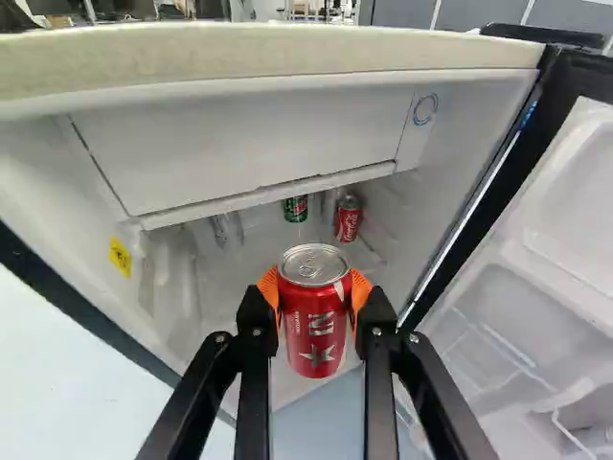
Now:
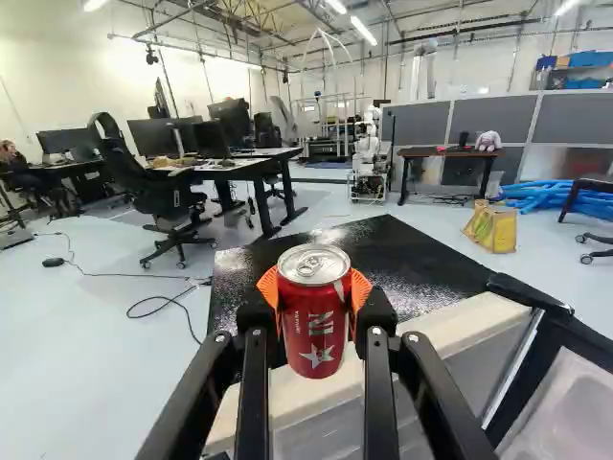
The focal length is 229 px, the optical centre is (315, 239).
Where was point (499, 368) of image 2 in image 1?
[474, 174]
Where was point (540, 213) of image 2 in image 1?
hidden
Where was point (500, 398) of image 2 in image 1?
[464, 222]
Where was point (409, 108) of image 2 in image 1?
out of view
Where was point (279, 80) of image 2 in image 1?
out of view
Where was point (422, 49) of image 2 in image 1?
out of view
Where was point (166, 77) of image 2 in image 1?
out of view
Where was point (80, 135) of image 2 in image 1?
out of view
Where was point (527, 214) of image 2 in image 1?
hidden
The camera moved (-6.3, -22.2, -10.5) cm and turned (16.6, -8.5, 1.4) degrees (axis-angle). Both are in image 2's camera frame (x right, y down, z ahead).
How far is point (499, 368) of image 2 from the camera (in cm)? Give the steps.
Match in image 1: (474, 174)
Lens distortion: small
Corrected for the turn = (474, 174) rotated by (-16.6, 8.5, -1.4) degrees = (521, 234)
Parallax in y = 234 − 368 = -134 px
Pixels from centre = 234 − 239 = -5 px
Depth = (focal length × move down − pixels from centre × move ahead) / parallax = (229 × (-22.2) − (-5) × (-10.5)) / (-134) = (-5083.8 − 52.5) / (-134) = -5136.3 / (-134) = 38.3 cm
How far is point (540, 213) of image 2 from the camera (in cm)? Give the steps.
Match in image 1: hidden, so can't triangulate
Depth by eye ≈ 254.3 cm
